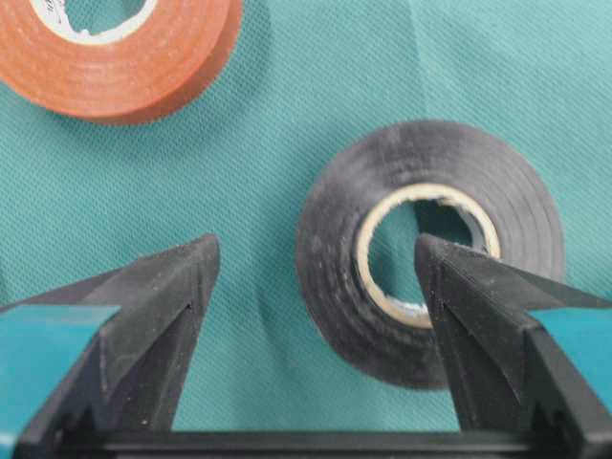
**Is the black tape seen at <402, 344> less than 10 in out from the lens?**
Yes.

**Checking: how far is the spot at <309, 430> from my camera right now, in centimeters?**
18.3 cm.

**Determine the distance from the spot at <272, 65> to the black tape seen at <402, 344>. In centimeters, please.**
8.8 cm.

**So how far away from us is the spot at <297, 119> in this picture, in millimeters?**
178 mm.

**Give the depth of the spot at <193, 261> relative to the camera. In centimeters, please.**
13.9 cm.

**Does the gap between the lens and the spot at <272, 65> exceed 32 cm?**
No.

